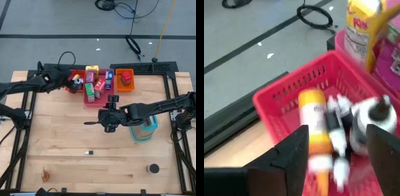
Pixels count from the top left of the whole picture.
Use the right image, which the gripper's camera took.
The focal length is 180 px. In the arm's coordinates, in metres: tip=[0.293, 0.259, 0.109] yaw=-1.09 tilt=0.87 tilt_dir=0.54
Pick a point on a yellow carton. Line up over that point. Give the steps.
Yellow carton: pixel (362, 24)
Where the gripper would land: (335, 158)
Error right in the image ≈ 0.026 m
Error up in the image ≈ 0.093 m
Image right, in the arm's axes = (cos(yaw), sin(yaw)) = (cos(-1.09), sin(-1.09)) = (0.462, -0.887)
Image up, in the arm's axes = (-sin(yaw), cos(yaw)) = (0.887, 0.462)
Move = error right × image right + error up × image up = 0.026 × (0.462, -0.887) + 0.093 × (0.887, 0.462) = (0.095, 0.020) m
New position = tip + move = (0.293, 0.259) + (0.095, 0.020) = (0.388, 0.279) m
Length of the move = √(0.095² + 0.020²) = 0.097 m
Lined up already (within 0.02 m)? 0.097 ≥ 0.02, so no
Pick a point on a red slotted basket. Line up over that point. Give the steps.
Red slotted basket: pixel (291, 93)
Where the gripper would land: (335, 158)
Error right in the image ≈ -0.051 m
Error up in the image ≈ 0.077 m
Image right, in the arm's axes = (cos(yaw), sin(yaw)) = (cos(-1.09), sin(-1.09)) = (0.462, -0.887)
Image up, in the arm's axes = (-sin(yaw), cos(yaw)) = (0.887, 0.462)
Move = error right × image right + error up × image up = -0.051 × (0.462, -0.887) + 0.077 × (0.887, 0.462) = (0.045, 0.081) m
New position = tip + move = (0.293, 0.259) + (0.045, 0.081) = (0.338, 0.340) m
Length of the move = √(0.045² + 0.081²) = 0.093 m
Lined up already (within 0.02 m)? 0.093 ≥ 0.02, so no
